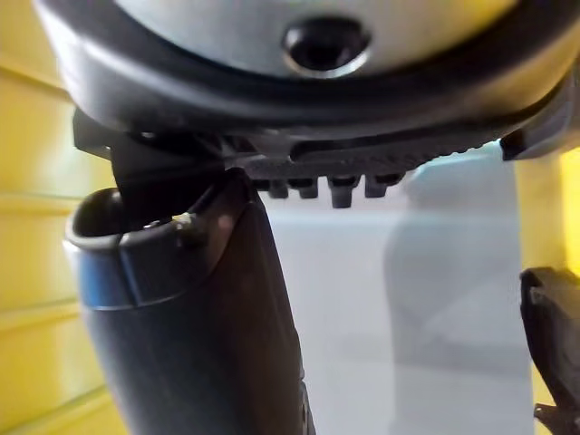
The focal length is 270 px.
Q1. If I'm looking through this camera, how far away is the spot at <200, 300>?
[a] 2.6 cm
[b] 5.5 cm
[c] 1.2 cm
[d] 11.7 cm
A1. [b] 5.5 cm

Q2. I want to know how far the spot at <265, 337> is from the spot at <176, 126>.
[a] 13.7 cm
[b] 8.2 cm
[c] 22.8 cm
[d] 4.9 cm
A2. [d] 4.9 cm

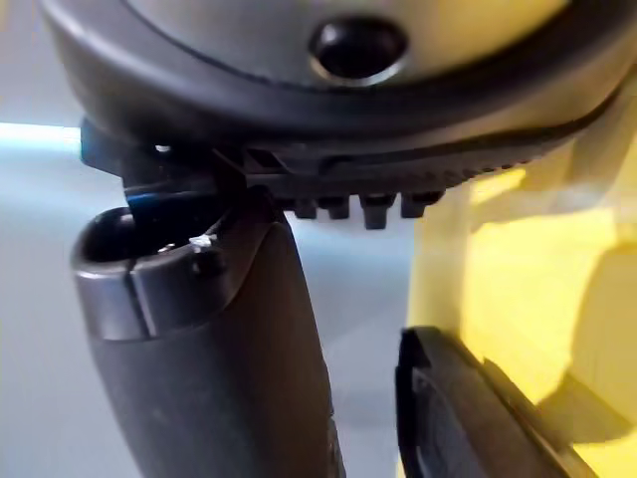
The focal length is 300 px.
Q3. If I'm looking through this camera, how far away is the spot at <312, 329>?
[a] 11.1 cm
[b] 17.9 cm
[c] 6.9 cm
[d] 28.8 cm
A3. [c] 6.9 cm

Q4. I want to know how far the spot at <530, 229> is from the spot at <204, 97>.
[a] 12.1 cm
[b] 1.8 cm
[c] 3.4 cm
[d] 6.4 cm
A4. [d] 6.4 cm

